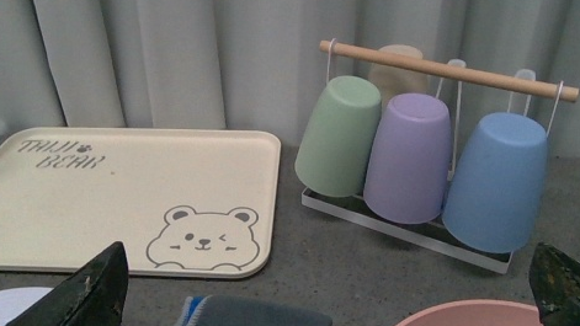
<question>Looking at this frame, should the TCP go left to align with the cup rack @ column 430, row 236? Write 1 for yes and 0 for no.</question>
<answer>0</answer>
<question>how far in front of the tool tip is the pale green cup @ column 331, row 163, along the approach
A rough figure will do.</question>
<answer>13 in</answer>
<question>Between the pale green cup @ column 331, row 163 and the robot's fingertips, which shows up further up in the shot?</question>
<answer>the pale green cup @ column 331, row 163</answer>
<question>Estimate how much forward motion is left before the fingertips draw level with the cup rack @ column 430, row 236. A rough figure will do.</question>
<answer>12 in</answer>
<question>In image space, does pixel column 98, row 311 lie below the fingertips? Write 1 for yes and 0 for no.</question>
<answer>1</answer>
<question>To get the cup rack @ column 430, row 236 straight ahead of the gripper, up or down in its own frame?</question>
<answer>down</answer>
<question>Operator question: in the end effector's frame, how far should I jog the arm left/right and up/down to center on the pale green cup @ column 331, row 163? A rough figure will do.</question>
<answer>2 in to the right and 7 in down</answer>
